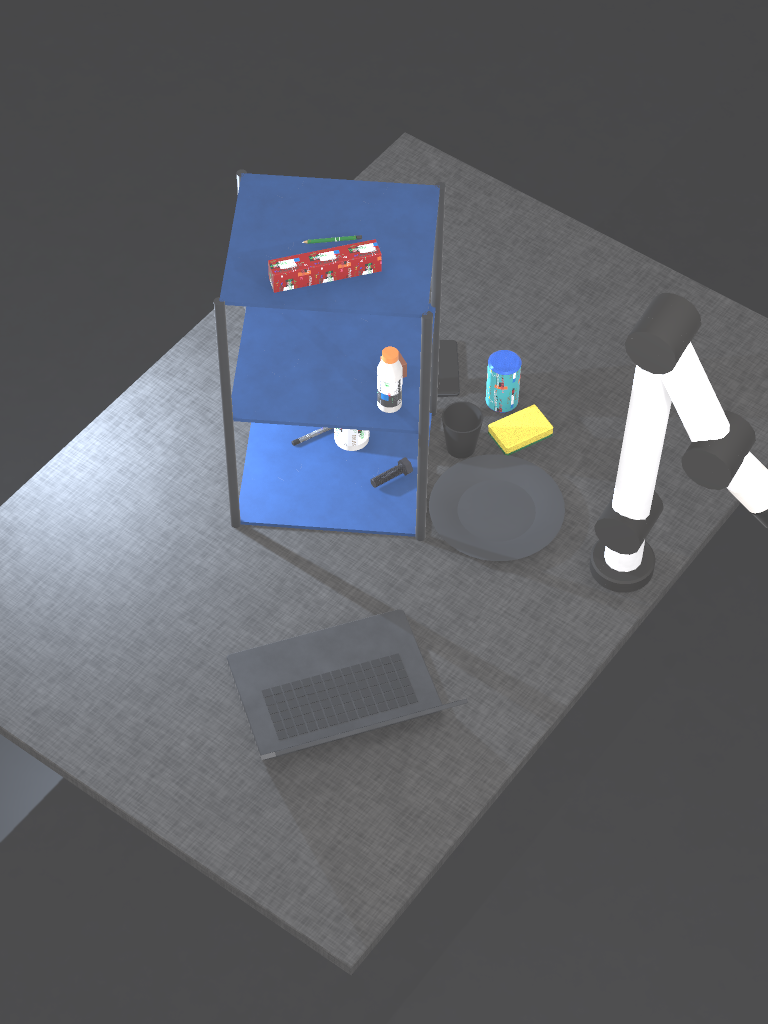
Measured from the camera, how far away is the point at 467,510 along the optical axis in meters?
4.374

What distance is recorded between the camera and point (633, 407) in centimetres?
389.5

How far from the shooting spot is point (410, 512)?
14.319ft

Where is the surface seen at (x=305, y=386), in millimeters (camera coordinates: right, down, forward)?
(-144, -231, 4153)

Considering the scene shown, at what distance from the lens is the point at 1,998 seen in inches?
178.59

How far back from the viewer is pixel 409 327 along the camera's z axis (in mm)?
4244

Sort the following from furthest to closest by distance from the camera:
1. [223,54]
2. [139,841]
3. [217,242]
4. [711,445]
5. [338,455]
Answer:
[223,54]
[217,242]
[139,841]
[338,455]
[711,445]

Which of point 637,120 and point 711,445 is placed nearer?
point 711,445

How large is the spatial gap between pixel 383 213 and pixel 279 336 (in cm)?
36.4

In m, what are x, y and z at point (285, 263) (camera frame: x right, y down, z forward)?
(-0.168, -0.424, 3.857)

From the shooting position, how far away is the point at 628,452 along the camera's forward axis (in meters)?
3.986

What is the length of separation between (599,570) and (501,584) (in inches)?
7.34

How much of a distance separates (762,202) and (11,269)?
1964 mm

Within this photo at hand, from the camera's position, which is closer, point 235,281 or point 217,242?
point 235,281

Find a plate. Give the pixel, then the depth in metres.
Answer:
(496,507), 4.379 metres

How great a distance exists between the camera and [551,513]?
4.361 m

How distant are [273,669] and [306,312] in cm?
68.0

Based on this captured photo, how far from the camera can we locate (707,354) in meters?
4.632

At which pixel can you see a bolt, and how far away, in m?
[393, 472], 4.396 m
